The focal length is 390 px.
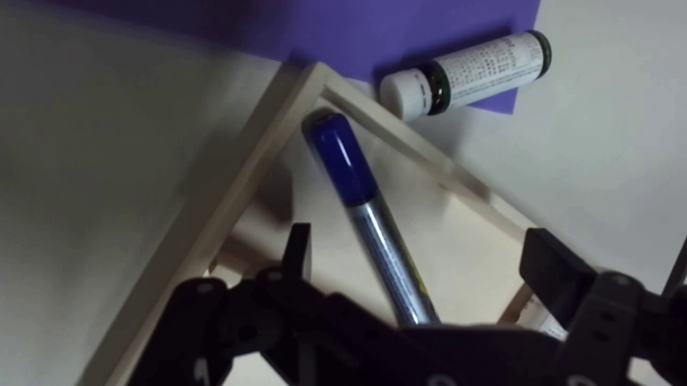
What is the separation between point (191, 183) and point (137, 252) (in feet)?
0.119

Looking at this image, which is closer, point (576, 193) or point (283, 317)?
point (283, 317)

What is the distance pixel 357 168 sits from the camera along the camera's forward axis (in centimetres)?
16.9

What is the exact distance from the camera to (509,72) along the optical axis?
0.570ft

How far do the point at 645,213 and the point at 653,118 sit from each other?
6.3 centimetres

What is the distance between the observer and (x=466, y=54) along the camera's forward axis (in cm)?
17.1

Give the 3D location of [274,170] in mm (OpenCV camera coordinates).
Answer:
(-31, -11, 173)

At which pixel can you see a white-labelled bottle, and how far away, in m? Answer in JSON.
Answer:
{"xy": [483, 70], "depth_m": 0.170}

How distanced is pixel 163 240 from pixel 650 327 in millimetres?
174

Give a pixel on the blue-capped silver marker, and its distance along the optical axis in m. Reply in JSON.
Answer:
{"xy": [372, 219], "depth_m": 0.176}

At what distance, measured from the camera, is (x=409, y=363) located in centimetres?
7.4

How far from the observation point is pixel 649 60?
236 mm

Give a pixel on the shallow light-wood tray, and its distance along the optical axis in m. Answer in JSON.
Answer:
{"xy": [375, 121], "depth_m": 0.174}

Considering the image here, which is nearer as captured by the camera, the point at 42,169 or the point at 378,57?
the point at 42,169

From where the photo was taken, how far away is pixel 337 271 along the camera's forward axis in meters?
0.192

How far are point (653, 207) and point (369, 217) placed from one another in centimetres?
21.5

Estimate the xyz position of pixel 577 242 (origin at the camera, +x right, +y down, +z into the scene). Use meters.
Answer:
(0.146, 0.030, 0.248)

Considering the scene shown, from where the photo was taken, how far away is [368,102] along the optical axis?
172 mm

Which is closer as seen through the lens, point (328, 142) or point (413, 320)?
point (328, 142)

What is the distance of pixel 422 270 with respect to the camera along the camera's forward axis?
210 mm
